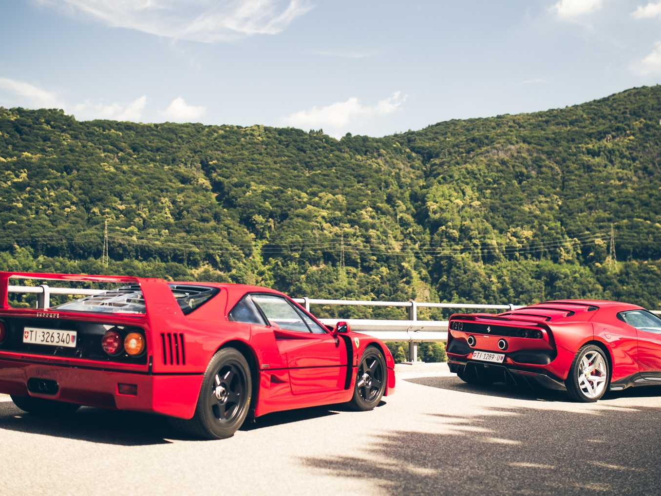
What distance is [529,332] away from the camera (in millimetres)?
8057

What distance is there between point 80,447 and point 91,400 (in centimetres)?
31

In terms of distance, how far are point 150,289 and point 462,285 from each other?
73.0 meters

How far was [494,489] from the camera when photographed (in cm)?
396

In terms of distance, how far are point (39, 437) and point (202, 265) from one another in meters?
73.8

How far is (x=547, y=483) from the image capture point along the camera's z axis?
4.17 m

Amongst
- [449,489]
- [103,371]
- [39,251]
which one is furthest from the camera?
[39,251]

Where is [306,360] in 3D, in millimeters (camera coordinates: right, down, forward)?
(-209, 989, 6038)

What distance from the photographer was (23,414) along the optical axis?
19.1 feet

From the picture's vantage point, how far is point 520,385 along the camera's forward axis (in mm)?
8293

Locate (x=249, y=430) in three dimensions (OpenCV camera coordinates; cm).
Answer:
(-67, 151, 568)

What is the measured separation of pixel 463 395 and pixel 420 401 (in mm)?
854

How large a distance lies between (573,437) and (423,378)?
457 cm

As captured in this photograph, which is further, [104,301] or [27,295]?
[27,295]

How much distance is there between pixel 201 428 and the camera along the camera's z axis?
195 inches

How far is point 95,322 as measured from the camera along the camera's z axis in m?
4.82

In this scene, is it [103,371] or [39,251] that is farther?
[39,251]

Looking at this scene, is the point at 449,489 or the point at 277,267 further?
the point at 277,267

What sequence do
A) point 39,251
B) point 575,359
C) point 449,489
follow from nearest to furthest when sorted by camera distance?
point 449,489 → point 575,359 → point 39,251

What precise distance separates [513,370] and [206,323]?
4.40m

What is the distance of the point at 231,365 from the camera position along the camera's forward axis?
5.17 meters

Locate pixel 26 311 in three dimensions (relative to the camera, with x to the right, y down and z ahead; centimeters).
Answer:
(-224, 47, 510)

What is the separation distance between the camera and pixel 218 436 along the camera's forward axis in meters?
5.07
